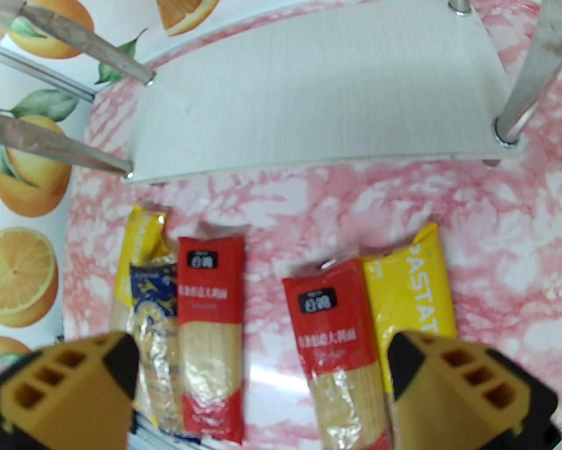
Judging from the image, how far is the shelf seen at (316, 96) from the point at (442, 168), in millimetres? About 149 mm, straight-line.
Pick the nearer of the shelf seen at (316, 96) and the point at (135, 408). Closer: the shelf seen at (316, 96)
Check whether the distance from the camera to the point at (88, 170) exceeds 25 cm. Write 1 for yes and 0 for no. 1
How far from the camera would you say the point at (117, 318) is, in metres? Close to 0.413 m.
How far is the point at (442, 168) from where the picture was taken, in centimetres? It's about 25.6 cm away.
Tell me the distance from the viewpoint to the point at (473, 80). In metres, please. Somewhere near 0.190 m.
